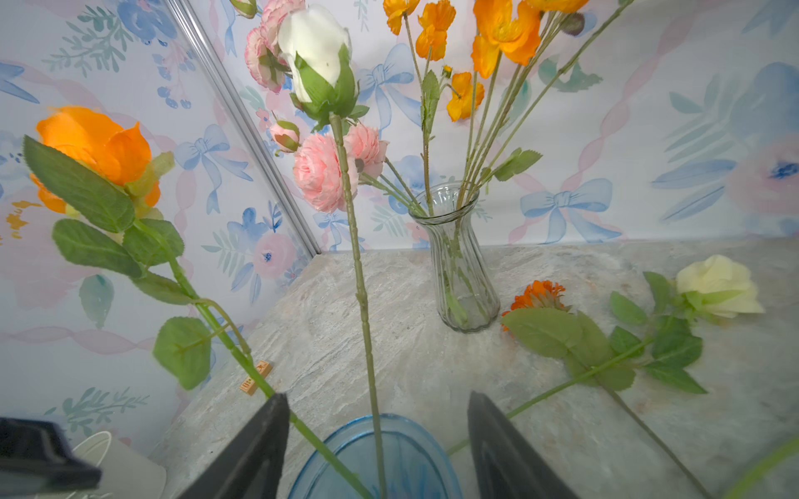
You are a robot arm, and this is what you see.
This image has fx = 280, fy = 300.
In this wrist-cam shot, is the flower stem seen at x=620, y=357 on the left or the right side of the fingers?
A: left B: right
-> B
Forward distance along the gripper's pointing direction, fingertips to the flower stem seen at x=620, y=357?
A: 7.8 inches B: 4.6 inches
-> A
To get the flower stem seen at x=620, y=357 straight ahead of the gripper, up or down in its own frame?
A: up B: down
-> B
